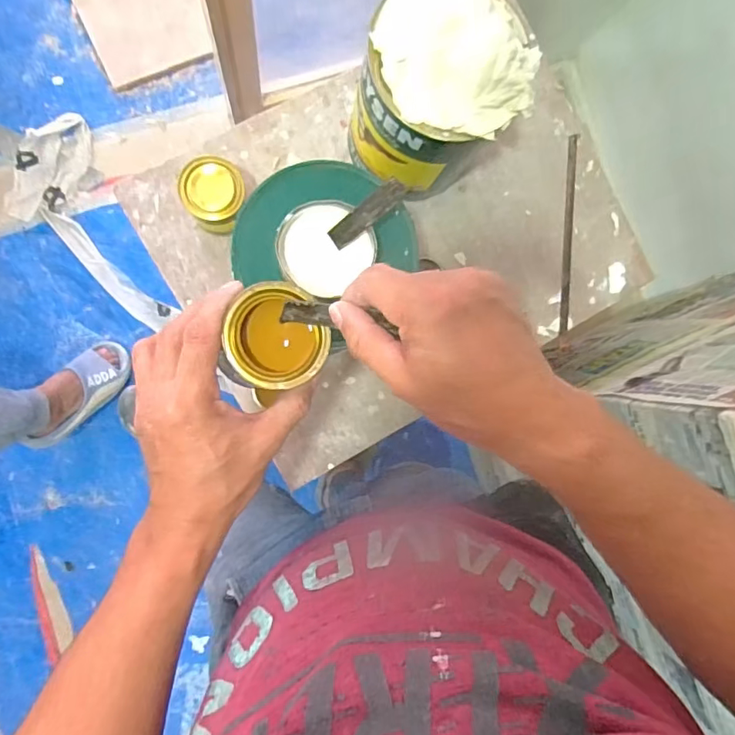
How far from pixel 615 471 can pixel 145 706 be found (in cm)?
29.9

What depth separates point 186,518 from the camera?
32.6cm

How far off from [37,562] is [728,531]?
1328 millimetres

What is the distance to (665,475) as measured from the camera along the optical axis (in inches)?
11.09

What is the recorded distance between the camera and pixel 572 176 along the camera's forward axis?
0.74 m

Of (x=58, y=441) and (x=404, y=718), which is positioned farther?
(x=58, y=441)

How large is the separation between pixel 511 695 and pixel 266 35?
1164 millimetres

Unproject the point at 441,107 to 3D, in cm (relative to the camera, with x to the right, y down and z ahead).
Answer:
(7.0, -24.6, 49.4)

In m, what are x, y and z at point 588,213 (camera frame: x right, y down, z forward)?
(0.314, -0.220, 0.743)

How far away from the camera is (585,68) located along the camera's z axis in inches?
48.55

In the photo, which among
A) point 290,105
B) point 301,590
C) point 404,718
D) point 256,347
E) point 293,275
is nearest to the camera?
point 404,718

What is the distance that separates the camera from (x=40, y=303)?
1174mm

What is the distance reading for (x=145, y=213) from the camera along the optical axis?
2.153ft

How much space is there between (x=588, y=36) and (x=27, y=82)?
1248 millimetres

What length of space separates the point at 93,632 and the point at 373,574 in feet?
0.56

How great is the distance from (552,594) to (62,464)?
117.4 cm

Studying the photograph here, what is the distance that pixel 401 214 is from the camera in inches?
19.52

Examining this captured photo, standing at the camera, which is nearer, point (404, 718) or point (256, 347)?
point (404, 718)

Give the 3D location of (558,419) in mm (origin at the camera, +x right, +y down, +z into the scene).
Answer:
(101, 27, 276)

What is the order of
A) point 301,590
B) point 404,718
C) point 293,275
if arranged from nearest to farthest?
point 404,718 → point 301,590 → point 293,275

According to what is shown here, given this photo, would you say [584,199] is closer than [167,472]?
No

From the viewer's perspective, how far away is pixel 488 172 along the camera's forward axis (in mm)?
719

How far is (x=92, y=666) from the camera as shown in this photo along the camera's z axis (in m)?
0.30
